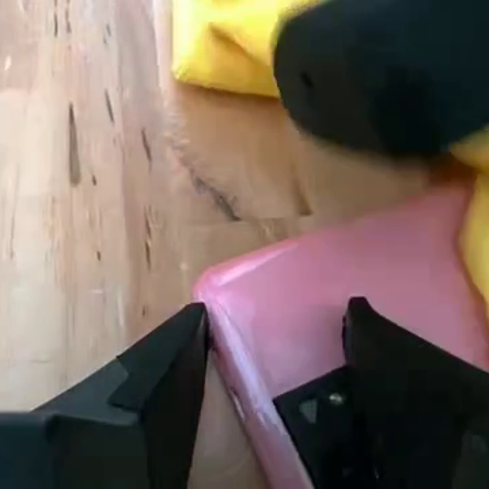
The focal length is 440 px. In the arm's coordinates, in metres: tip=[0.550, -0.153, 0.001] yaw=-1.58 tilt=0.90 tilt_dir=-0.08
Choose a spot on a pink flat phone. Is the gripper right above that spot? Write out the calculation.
Pink flat phone: pixel (356, 288)
Spot straight below the gripper: (277, 325)
Gap right in the image: about 0.020 m
Gap up in the image: about 0.008 m
Image right, in the arm's axes = (cos(yaw), sin(yaw)) = (cos(-1.58), sin(-1.58)) = (-0.009, -1.000)
Image up, in the arm's axes = (-sin(yaw), cos(yaw)) = (1.000, -0.009)
Move = gap right * image right + gap up * image up = 0.020 * (-0.009, -1.000) + 0.008 * (1.000, -0.009) = (0.008, -0.020) m
New position = tip + move = (0.550, -0.153) + (0.008, -0.020) = (0.558, -0.173) m
Distance to move = sqrt(0.008^2 + (-0.020)^2) = 0.022 m
Lined up (within 0.02 m)? 0.022 >= 0.02, so no
